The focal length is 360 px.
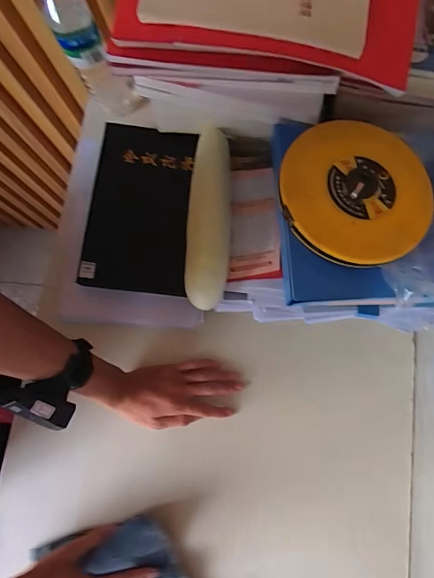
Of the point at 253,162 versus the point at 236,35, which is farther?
the point at 253,162

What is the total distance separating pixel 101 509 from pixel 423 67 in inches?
29.41

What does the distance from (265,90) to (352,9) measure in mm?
124

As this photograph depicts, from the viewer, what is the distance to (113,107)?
0.742m

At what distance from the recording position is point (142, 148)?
61.3 cm

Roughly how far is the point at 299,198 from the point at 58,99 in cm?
63.7

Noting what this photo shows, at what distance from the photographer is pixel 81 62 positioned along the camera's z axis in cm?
60.3

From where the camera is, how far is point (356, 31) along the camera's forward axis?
388 millimetres

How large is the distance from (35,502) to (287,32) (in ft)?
2.279

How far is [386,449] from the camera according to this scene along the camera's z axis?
1.565ft

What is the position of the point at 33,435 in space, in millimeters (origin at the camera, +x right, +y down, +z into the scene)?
(-264, 223, 580)

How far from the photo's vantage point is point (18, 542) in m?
0.533

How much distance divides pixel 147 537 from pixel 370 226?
0.489 meters

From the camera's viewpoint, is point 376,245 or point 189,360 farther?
point 189,360

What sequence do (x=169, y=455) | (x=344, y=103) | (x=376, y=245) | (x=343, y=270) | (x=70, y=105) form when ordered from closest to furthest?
(x=376, y=245), (x=343, y=270), (x=344, y=103), (x=169, y=455), (x=70, y=105)

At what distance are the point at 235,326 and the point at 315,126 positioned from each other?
0.999 ft

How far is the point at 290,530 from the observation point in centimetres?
47.9

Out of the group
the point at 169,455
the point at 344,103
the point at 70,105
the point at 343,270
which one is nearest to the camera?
the point at 343,270

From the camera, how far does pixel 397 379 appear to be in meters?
0.504

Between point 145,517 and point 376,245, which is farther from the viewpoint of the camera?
point 145,517

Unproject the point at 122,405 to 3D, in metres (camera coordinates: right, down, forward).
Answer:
(-0.123, 0.164, 0.516)

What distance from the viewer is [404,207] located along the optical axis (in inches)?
16.17

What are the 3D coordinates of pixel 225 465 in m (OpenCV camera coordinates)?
(0.017, 0.270, 0.535)
